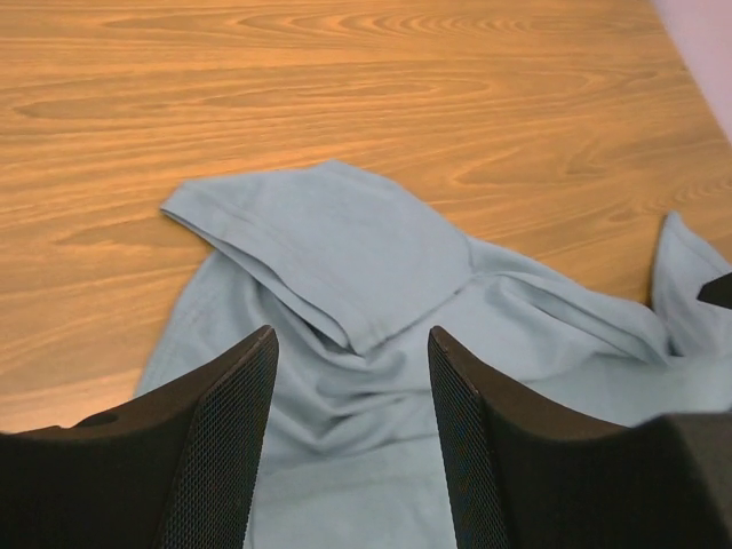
Does the spot at (193, 445) fall at a range of less than 10 cm from the camera?
=> Yep.
How far apart are the spot at (148, 203) and the spot at (80, 94) in real space, point to point? A rough figure will do.
=> Around 9 cm.
I'm wondering how far the spot at (195, 378) is from the spot at (490, 395). A rough figure will do.
=> Around 6 cm.
quick q: the spot at (148, 203) under 60 cm from the cam?
=> Yep.
Need to know the nearer one: the spot at (117, 66) or the spot at (490, 395).
=> The spot at (490, 395).
Does the camera see the spot at (80, 94) at a greater distance than the spot at (195, 378)?
=> Yep.
Give me the depth of the spot at (44, 280). A rough figure will do.
=> Around 25 cm.
Estimate the distance that separates the spot at (193, 445) and the spot at (117, 66). A rough figure will do.
=> Around 33 cm.
